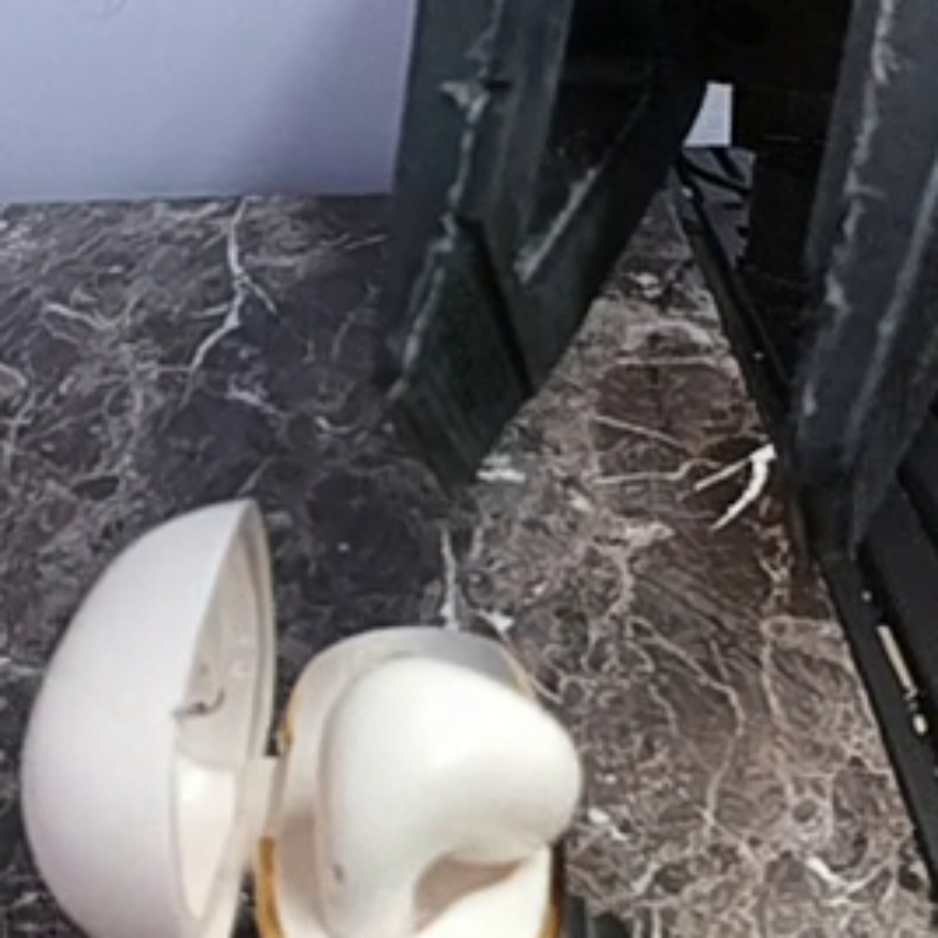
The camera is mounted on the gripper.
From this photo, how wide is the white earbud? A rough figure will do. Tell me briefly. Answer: Approximately 2 cm.
